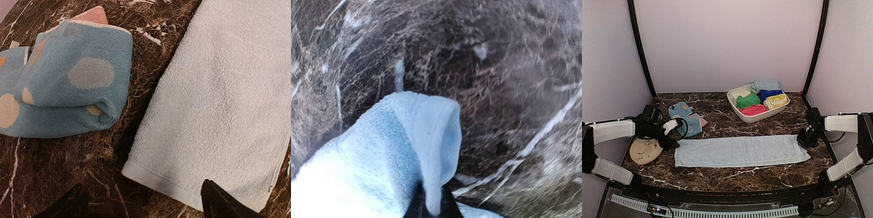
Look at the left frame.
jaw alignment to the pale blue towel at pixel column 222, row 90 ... 8.0 cm to the right, 4.6 cm up
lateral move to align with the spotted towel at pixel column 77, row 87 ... 5.9 cm to the left
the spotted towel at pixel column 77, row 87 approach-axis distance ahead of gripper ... 6.4 cm
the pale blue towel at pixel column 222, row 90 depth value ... 14.4 cm
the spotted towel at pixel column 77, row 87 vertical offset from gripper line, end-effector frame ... 5.3 cm up
